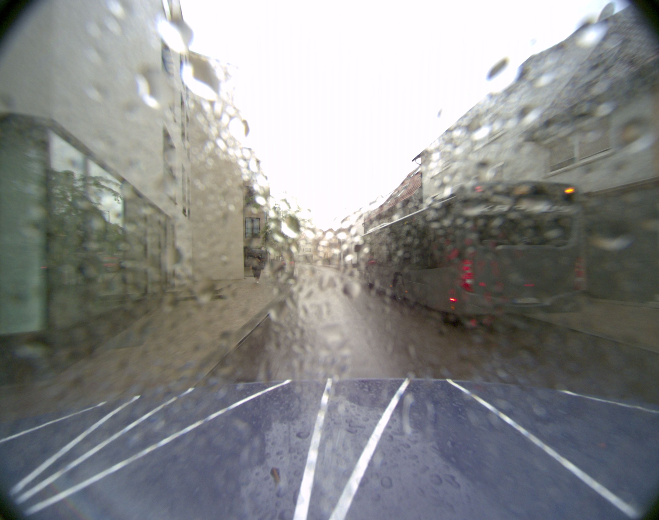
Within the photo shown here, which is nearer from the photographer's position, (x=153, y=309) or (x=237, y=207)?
(x=153, y=309)

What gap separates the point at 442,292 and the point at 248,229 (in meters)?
24.7

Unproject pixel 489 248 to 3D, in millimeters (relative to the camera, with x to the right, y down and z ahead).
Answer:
(2960, -254, 4321)

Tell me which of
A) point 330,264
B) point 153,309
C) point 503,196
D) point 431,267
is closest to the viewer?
point 503,196

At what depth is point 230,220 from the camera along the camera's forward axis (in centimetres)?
1451

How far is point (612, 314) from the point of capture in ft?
19.2

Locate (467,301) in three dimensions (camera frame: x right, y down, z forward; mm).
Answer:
(2570, 733, 4358)

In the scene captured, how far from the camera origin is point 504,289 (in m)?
4.32

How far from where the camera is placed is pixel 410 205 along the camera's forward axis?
18015 mm

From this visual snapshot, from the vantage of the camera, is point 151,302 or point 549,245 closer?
point 549,245

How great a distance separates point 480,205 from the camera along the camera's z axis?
4.34m

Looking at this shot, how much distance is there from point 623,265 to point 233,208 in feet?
55.1

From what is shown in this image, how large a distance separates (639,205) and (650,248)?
118 cm

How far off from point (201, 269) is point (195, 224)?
8.81 feet

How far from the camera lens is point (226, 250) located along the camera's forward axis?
567 inches

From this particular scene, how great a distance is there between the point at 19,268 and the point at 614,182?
13.0 m

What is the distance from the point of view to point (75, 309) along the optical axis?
360 cm

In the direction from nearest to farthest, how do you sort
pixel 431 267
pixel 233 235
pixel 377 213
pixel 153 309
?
pixel 431 267 → pixel 153 309 → pixel 233 235 → pixel 377 213

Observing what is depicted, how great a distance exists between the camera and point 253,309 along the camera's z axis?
7556 mm

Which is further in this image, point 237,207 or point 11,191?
point 237,207

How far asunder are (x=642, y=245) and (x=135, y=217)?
792 inches

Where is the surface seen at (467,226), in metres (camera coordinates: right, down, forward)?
(2.54, -0.67, 4.31)

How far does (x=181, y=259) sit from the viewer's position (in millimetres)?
10976
